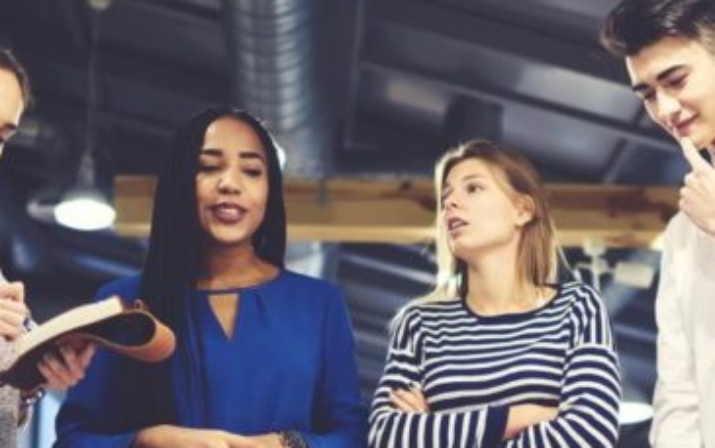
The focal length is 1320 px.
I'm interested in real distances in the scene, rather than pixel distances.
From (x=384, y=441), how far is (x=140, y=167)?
24.7ft

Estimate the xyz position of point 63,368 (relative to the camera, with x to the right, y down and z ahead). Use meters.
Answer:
(-0.40, 0.20, 1.82)

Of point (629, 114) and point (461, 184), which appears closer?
point (461, 184)

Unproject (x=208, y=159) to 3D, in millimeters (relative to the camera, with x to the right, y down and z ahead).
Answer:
(-245, -106, 2180)

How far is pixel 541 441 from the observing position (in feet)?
6.33

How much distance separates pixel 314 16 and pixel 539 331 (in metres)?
3.20

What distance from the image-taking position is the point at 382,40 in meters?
6.49

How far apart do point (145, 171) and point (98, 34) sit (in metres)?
2.18

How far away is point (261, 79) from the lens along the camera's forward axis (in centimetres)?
545

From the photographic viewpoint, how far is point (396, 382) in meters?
2.11

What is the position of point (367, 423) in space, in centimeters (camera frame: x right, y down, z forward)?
(2, 32, 209)

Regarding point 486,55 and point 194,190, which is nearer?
point 194,190

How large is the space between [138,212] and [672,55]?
4.33 meters

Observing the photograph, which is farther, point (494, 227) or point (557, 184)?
point (557, 184)

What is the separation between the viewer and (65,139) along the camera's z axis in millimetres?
7524

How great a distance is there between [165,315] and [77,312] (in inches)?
14.1

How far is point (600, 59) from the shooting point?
228 inches

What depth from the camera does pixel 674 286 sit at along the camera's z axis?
2.16 metres

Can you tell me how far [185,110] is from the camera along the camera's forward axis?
8.06m

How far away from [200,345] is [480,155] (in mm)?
636

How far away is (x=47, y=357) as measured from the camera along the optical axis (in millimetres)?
1797
